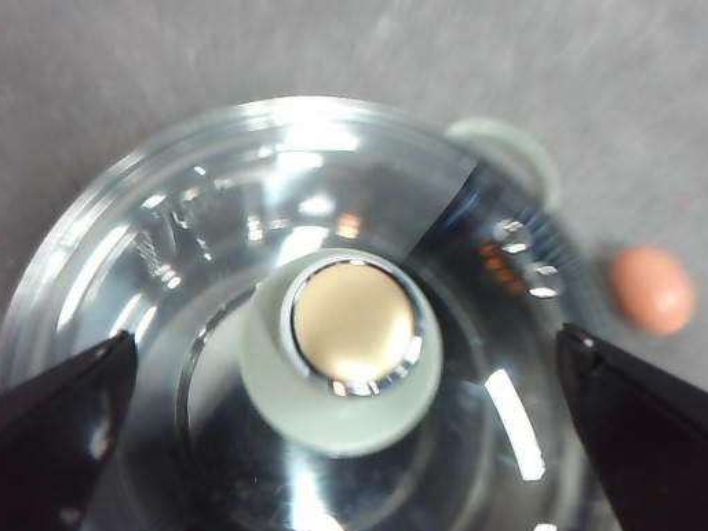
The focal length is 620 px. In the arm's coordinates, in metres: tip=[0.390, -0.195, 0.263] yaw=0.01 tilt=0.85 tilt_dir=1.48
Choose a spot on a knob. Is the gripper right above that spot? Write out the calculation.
Knob: at (353, 346)
Spot straight below the gripper: (319, 422)
Offset right in the image ≈ 0.008 m
Offset up in the image ≈ 0.018 m
Image right, in the arm's axes = (cos(yaw), sin(yaw)) = (cos(0.01), sin(0.01)) = (1.000, 0.010)
Image up, in the arm's axes = (-sin(yaw), cos(yaw)) = (-0.010, 1.000)
Move = offset right × image right + offset up × image up = 0.008 × (1.000, 0.010) + 0.018 × (-0.010, 1.000) = (0.008, 0.018) m
New position = tip + move = (0.390, -0.195) + (0.008, 0.018) = (0.398, -0.177) m
Distance to move = √(0.008² + 0.018²) = 0.01970 m
Lined up (within 0.02 m)? 0.01970 < 0.02, so yes
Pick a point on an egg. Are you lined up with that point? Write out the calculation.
Egg: at (652, 290)
Spot straight below the gripper: (319, 422)
Offset right in the image ≈ 0.218 m
Offset up in the image ≈ 0.109 m
Image right, in the arm's axes = (cos(yaw), sin(yaw)) = (cos(0.01), sin(0.01)) = (1.000, 0.010)
Image up, in the arm's axes = (-sin(yaw), cos(yaw)) = (-0.010, 1.000)
Move = offset right × image right + offset up × image up = 0.218 × (1.000, 0.010) + 0.109 × (-0.010, 1.000) = (0.217, 0.111) m
New position = tip + move = (0.390, -0.195) + (0.217, 0.111) = (0.607, -0.084) m
Distance to move = √(0.217² + 0.111²) = 0.244 m
Lined up (within 0.02 m)? 0.244 ≥ 0.02, so no
